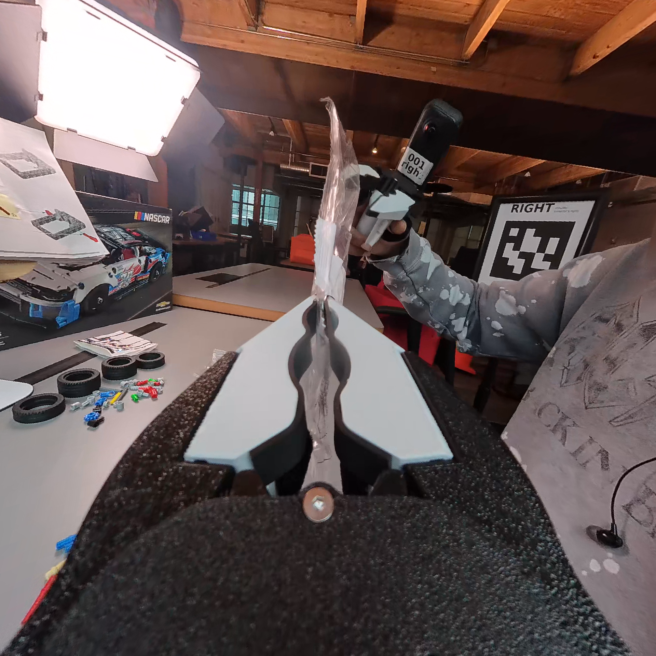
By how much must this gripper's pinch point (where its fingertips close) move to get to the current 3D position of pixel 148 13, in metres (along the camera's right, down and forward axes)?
(-2.055, -3.579, 2.992)

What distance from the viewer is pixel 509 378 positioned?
2.413 m

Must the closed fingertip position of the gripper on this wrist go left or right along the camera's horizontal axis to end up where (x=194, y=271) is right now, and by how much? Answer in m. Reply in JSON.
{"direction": "left", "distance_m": 1.847}

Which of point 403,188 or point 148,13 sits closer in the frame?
point 403,188

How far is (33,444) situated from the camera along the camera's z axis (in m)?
0.283

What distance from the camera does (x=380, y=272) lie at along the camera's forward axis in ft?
11.090

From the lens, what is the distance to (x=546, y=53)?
10.228 feet

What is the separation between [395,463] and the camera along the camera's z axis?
0.064 meters

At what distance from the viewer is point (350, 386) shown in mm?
83

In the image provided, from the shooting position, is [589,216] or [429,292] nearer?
[429,292]

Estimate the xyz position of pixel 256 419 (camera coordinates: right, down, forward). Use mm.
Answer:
(-19, 24, 72)

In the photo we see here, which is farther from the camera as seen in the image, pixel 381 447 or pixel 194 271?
pixel 194 271

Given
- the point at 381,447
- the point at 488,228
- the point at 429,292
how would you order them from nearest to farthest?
the point at 381,447 < the point at 429,292 < the point at 488,228

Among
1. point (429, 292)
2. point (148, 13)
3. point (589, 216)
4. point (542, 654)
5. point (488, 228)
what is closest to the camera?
point (542, 654)

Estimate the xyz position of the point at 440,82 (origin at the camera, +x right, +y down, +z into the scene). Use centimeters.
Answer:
(133.9, -291.5, 327.3)

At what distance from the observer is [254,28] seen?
318.3 cm

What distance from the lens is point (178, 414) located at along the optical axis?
0.073 meters

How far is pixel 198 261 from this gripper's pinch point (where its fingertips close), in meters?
4.199

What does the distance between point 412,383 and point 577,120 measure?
16.895 ft

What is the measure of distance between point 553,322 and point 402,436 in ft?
1.481

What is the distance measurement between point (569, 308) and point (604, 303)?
5.6 cm

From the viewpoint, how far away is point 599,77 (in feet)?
10.314

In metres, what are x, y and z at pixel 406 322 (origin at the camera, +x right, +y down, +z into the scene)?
(0.314, -0.021, 1.103)

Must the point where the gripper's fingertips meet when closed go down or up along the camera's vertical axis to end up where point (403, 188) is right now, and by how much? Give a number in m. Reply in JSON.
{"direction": "up", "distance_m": 0.150}

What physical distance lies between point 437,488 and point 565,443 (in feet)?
1.097

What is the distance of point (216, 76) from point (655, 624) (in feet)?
17.235

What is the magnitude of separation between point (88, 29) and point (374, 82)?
4.179m
